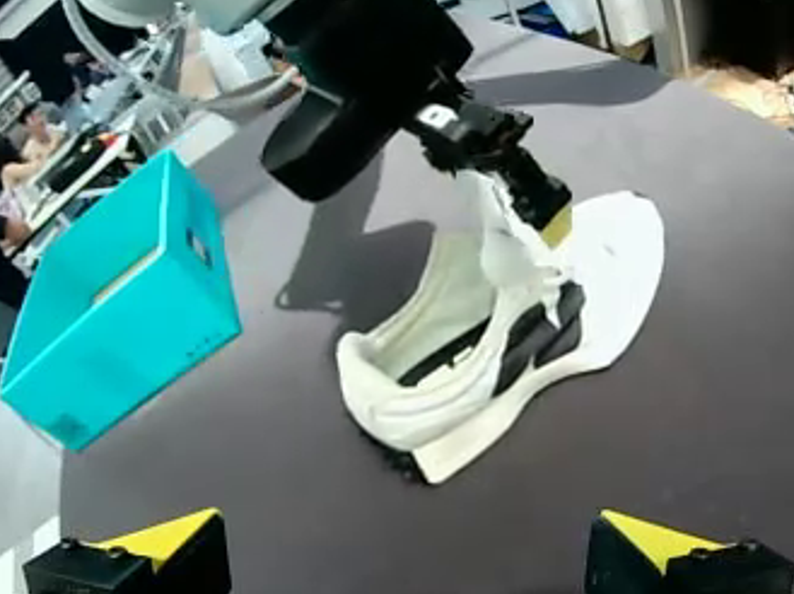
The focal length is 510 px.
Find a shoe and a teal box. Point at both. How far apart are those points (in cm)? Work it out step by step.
Shoe: at (510, 315), depth ≈ 31.7 cm
Teal box: at (131, 300), depth ≈ 47.5 cm
Offset across the image ≈ 35.4 cm
Depth offset = 47.5 - 31.7 = 15.8 cm
Distance = √(offset across the image² + depth offset²) = √(35.4² + 15.8²) = 38.8 cm
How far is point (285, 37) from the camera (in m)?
0.198
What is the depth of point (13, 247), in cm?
166.8
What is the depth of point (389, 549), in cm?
34.3
